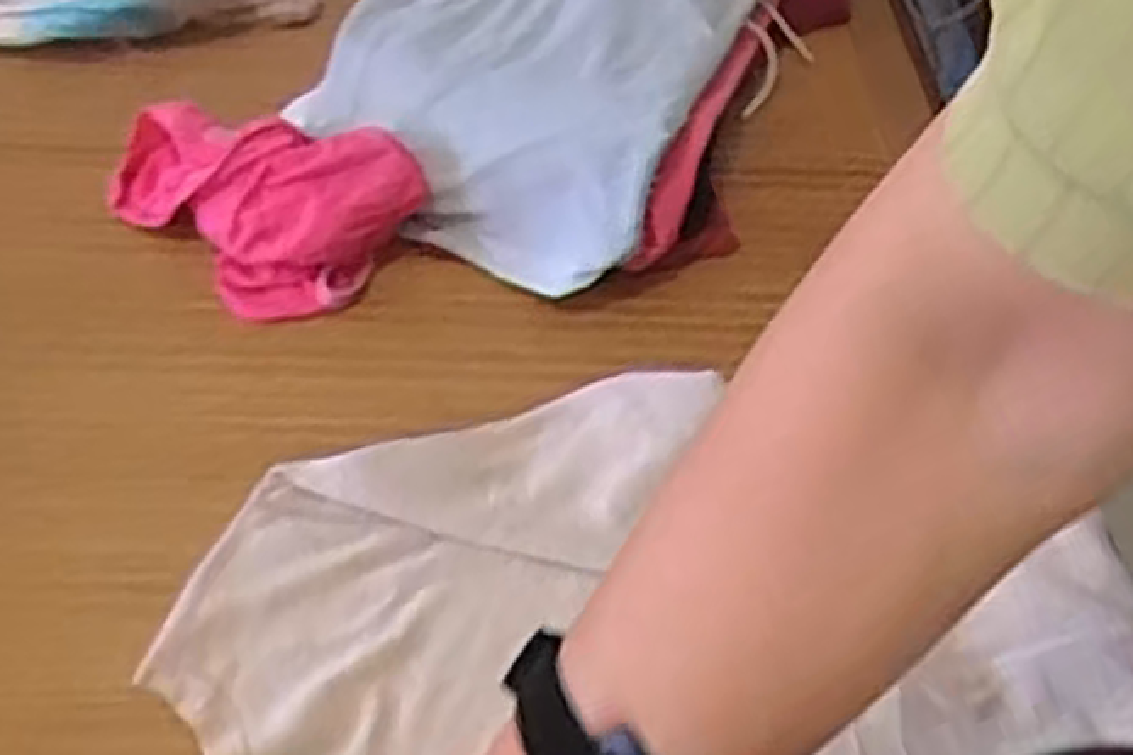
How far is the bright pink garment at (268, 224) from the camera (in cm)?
77.8
